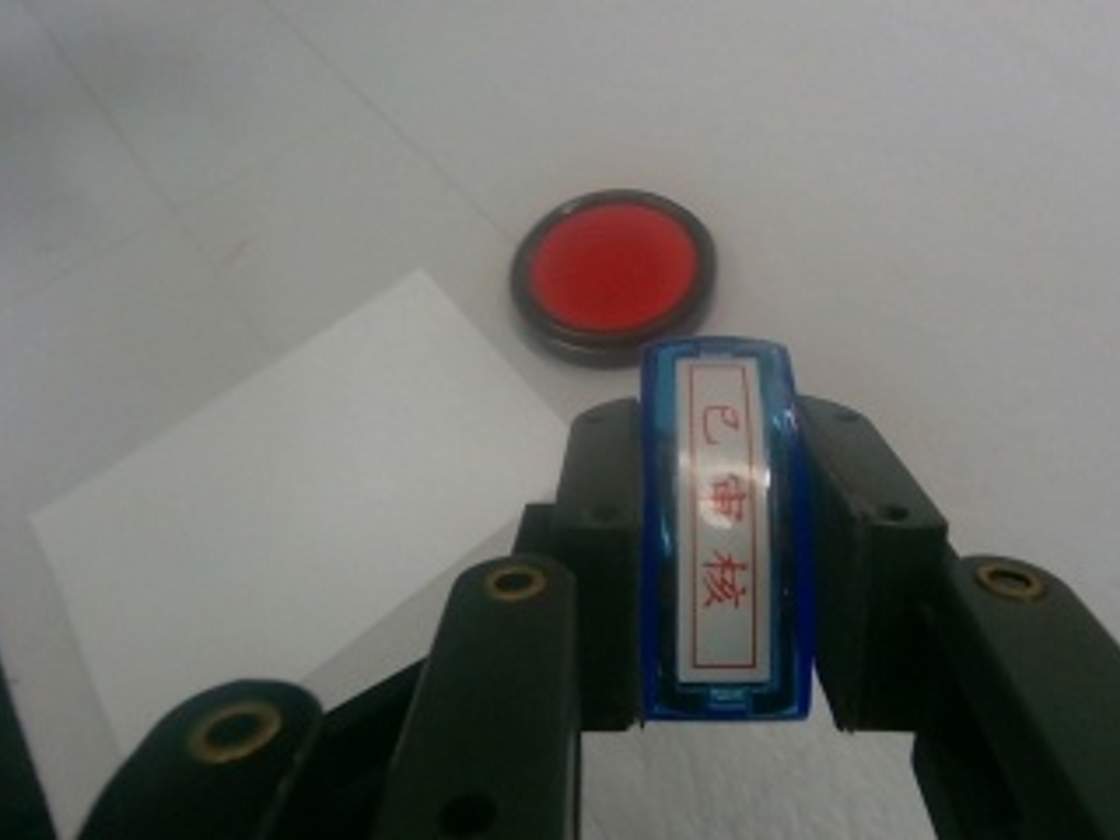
Q1. Can u tell how long the paper near (274, 523) is
A1. 14.7 cm

Q2. Which has the larger depth value, the paper near (274, 523) or the blue translucent rectangular stamp?
A2. the paper

